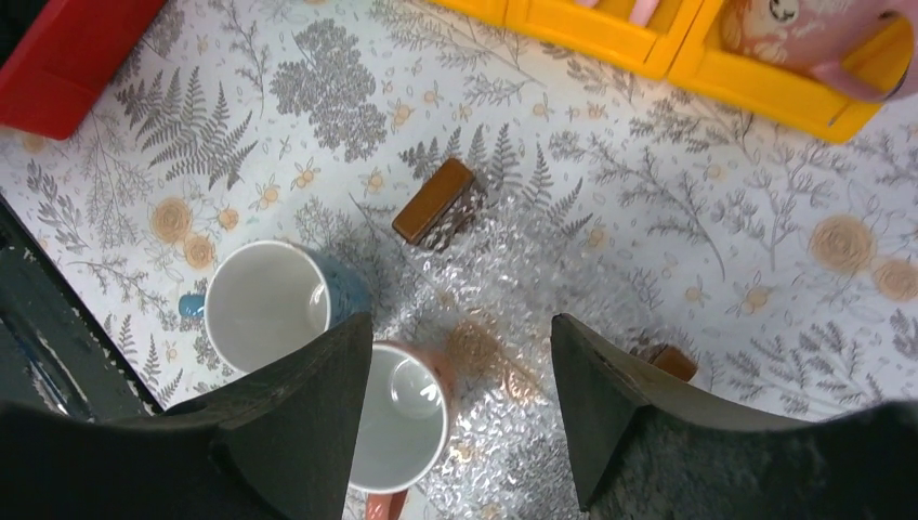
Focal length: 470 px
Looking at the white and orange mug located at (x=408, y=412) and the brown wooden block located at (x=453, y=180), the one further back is the white and orange mug.
